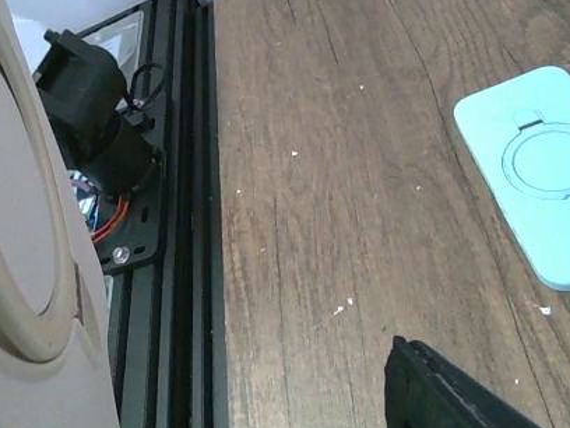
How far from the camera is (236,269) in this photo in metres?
0.41

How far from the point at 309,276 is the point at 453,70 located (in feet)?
0.64

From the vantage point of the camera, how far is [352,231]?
0.39 metres

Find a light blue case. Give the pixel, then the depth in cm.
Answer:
[567, 189], 33.6 cm

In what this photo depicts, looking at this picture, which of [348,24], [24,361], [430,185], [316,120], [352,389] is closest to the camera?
[24,361]

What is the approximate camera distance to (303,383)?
0.35 meters

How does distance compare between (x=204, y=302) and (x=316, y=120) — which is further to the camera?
(x=316, y=120)

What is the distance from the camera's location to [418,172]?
1.298ft

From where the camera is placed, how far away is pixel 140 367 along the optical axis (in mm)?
397

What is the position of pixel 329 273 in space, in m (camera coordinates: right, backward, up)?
(0.029, -0.382, -0.040)

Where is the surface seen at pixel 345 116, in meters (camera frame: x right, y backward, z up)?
(0.049, -0.449, 0.080)

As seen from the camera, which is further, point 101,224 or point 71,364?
point 101,224

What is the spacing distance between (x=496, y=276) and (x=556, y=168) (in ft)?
0.25

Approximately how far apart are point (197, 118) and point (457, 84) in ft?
0.78

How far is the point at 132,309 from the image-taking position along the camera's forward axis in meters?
0.43

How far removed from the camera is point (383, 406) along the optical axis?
1.067ft

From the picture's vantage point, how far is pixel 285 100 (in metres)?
0.49

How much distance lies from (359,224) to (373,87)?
12.8cm
